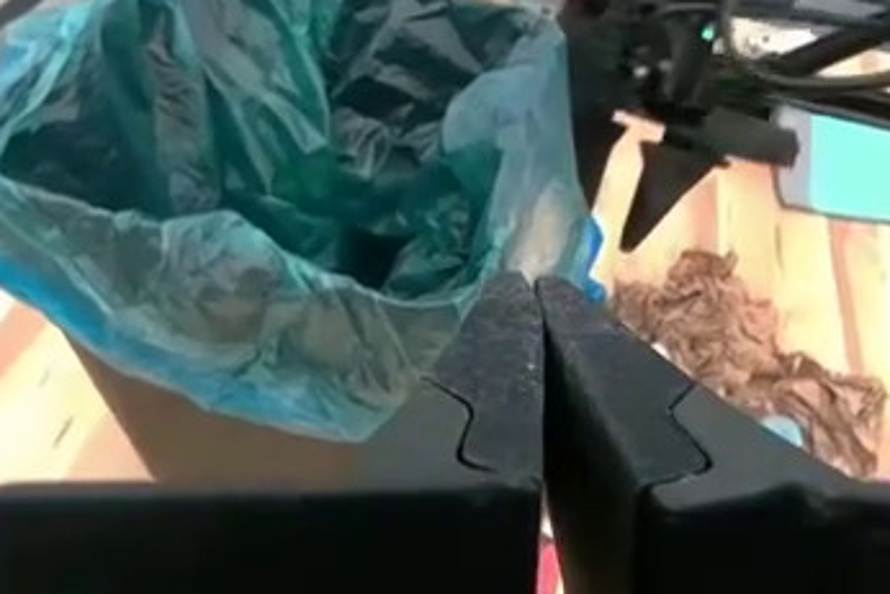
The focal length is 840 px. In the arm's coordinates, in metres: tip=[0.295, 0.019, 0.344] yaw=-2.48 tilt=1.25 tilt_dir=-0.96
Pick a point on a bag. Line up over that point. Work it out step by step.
Bag: pixel (263, 150)
Going straight down, the gripper lands: below the image
Error right in the image ≈ -0.085 m
Error up in the image ≈ 0.246 m
Image right, in the arm's axes = (cos(yaw), sin(yaw)) = (cos(-2.48), sin(-2.48)) = (-0.789, -0.614)
Image up, in the arm's axes = (-sin(yaw), cos(yaw)) = (0.614, -0.789)
Move = error right × image right + error up × image up = -0.085 × (-0.789, -0.614) + 0.246 × (0.614, -0.789) = (0.218, -0.142) m
Goal = tip + move = (0.295, 0.019) + (0.218, -0.142) = (0.513, -0.123) m
Distance to move = √(0.218² + (-0.142)²) = 0.260 m
Already lined up (within 0.02 m)? 0.260 ≥ 0.02, so no
